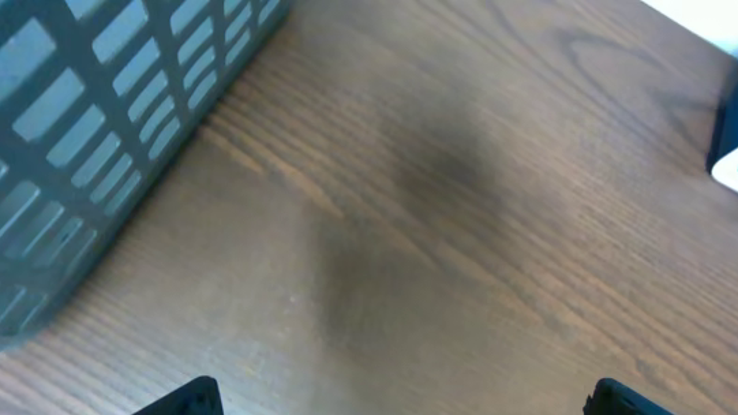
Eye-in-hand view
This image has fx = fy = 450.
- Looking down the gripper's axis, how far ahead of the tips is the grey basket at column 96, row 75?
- Around 95 millimeters forward.
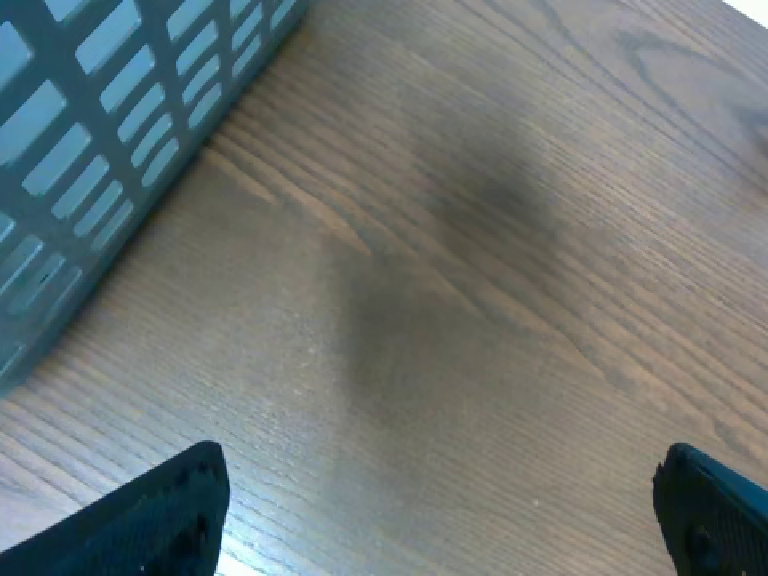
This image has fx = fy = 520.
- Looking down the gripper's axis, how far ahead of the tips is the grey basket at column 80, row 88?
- Around 96 millimeters forward.
